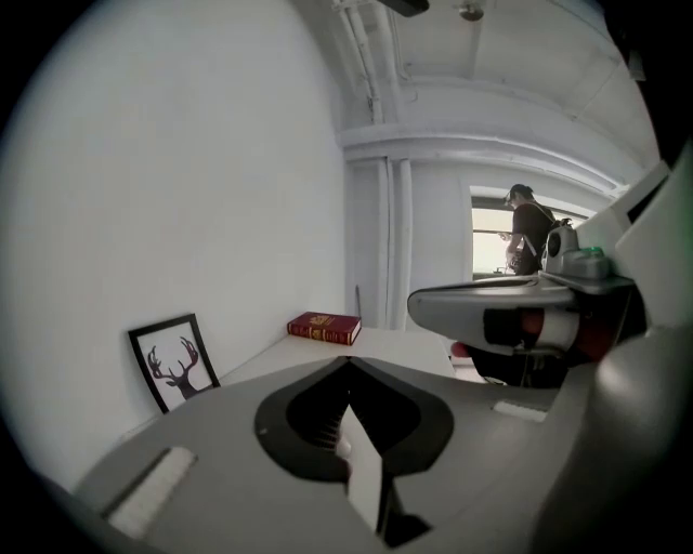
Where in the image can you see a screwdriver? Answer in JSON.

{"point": null}

